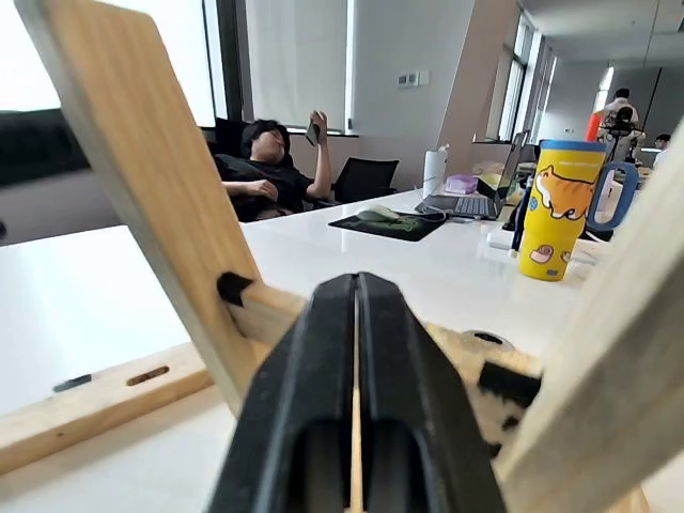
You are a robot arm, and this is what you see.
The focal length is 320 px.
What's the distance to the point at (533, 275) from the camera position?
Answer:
53 cm
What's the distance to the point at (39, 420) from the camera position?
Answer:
21 cm
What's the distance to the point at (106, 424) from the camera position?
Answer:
23 cm
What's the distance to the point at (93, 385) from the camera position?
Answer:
24 cm
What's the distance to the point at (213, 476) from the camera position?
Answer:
20 cm
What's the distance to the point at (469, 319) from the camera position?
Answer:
39 cm
